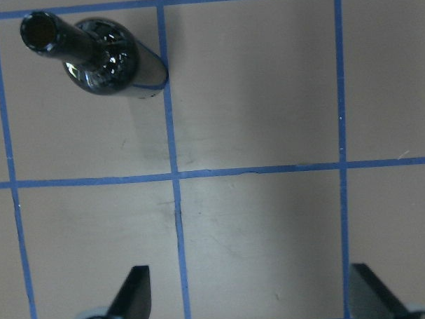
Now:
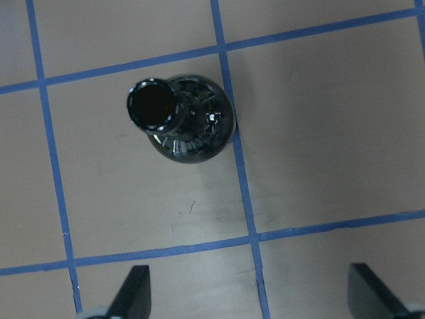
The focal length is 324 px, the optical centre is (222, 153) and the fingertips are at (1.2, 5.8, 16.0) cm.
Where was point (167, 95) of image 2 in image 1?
[51, 25]
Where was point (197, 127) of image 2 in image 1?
[99, 60]
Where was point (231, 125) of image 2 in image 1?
[136, 67]
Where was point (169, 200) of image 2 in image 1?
[104, 137]
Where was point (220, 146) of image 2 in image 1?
[127, 80]
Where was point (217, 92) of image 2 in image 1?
[127, 39]
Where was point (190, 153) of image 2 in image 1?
[102, 86]
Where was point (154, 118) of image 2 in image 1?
[40, 41]
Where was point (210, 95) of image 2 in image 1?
[119, 39]
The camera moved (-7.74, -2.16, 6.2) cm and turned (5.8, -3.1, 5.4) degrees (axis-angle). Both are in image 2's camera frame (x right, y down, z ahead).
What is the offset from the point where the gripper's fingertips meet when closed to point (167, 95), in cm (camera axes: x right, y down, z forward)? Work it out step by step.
In image 1: (51, 25)
Lens distortion: small
With the camera's turn undone = (51, 25) rotated by (-5.8, 3.1, -5.4) degrees = (69, 79)
Shift in x = 69 - 167 = -98 px
Pixels from centre = 69 - 222 = -153 px
Depth = (focal length × move right - pixels from centre × move ahead) / shift = (324 × (-7.74) - (-153) × 6.2) / (-98) = (-2507.76 - (-948.6)) / (-98) = -1559.16 / (-98) = 15.9 cm
Right of the camera = (x - centre x) × depth / focal length = (167 - 222) × 15.9 / 324 = -2.7 cm
Down from the camera = (y - centre y) × depth / focal length = (95 - 153) × 15.9 / 324 = -2.8 cm
From the fingertips = (right, down, depth) - fingertips = (-2.7, -2.8, 15.9) - (1.2, 5.8, 16.0) = (-3.9, -8.6, -0.1) cm
Between the fingers? no
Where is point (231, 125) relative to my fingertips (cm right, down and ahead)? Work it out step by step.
In image 1: (136, 67)
Lens distortion: small
With the camera's turn undone = (136, 67) rotated by (-5.8, 3.1, -5.4) degrees = (150, 109)
Shift in x = 150 - 231 = -81 px
Pixels from centre = 150 - 222 = -72 px
Depth = (focal length × move right - pixels from centre × move ahead) / shift = (324 × (-7.74) - (-72) × 6.2) / (-81) = (-2507.76 - (-446.4)) / (-81) = -2061.36 / (-81) = 25.4 cm
Right of the camera = (x - centre x) × depth / focal length = (231 - 222) × 25.4 / 324 = 0.7 cm
Down from the camera = (y - centre y) × depth / focal length = (125 - 153) × 25.4 / 324 = -2.2 cm
From the fingertips = (right, down, depth) - fingertips = (0.7, -2.2, 25.4) - (1.2, 5.8, 16.0) = (-0.5, -8.0, 9.4) cm
Between the fingers? no
